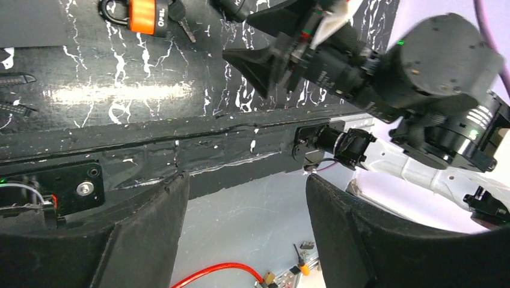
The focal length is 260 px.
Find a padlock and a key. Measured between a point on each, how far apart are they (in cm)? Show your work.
Padlock: pixel (147, 20), depth: about 30.7 cm
Key: pixel (174, 14), depth: about 34.6 cm
Gap across the image: about 3.4 cm
Depth gap = 34.6 - 30.7 = 3.9 cm
Distance = sqrt(gap across the image^2 + depth gap^2) = sqrt(3.4^2 + 3.9^2) = 5.2 cm
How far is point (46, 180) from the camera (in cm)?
31.6
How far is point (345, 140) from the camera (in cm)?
59.5
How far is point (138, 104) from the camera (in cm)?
35.7
